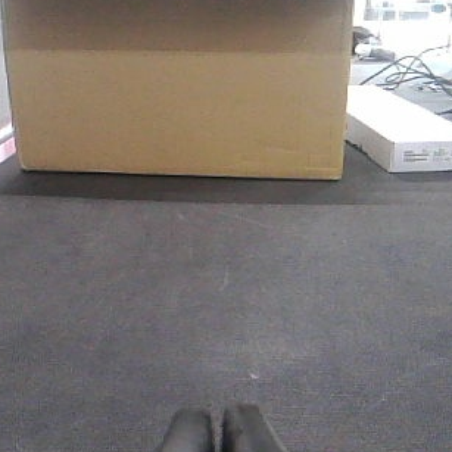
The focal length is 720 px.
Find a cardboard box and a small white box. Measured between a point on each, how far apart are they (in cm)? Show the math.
Cardboard box: pixel (208, 81), depth ≈ 95.7 cm
Small white box: pixel (398, 133), depth ≈ 107.9 cm
Gap in the image plane ≈ 28.4 cm
Depth gap = 107.9 − 95.7 = 12.2 cm
Total distance = √(gap in the image plane² + depth gap²) = √(28.4² + 12.2²) = 30.9 cm
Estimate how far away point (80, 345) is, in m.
0.54
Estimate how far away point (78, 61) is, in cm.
95.9
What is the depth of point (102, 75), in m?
0.96
